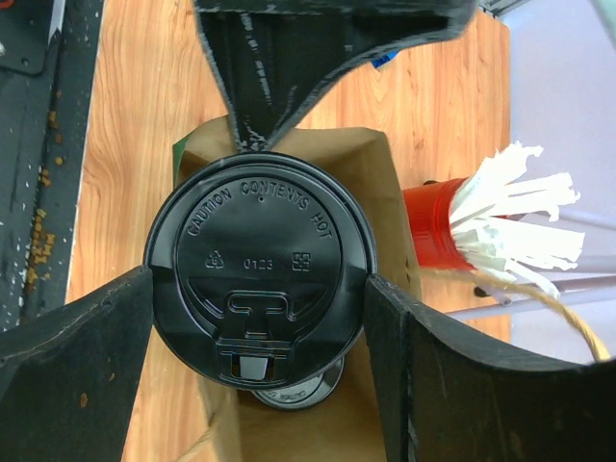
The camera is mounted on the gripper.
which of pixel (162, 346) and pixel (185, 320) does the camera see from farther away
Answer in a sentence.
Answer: I'd go with pixel (162, 346).
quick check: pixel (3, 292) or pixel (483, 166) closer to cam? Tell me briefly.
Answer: Going with pixel (3, 292).
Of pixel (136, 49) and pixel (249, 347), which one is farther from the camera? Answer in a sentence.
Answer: That would be pixel (136, 49).
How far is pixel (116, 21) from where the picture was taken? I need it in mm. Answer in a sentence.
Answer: The camera is 407 millimetres from pixel (116, 21).
